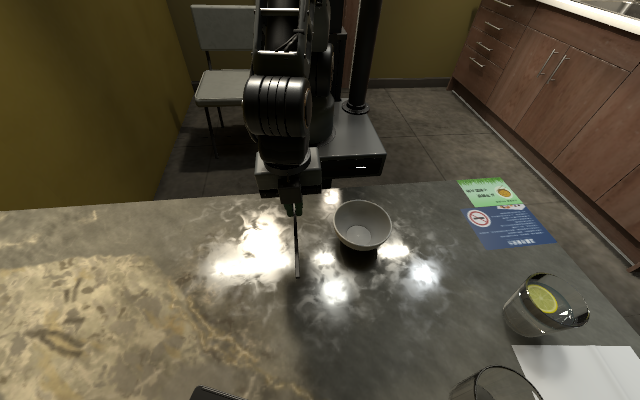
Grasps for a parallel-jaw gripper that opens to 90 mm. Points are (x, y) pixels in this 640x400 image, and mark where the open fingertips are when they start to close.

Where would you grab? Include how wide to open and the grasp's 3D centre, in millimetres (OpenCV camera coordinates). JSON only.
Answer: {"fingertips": [[509, 286], [560, 339]], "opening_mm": 90, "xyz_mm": [341, 179, 425]}

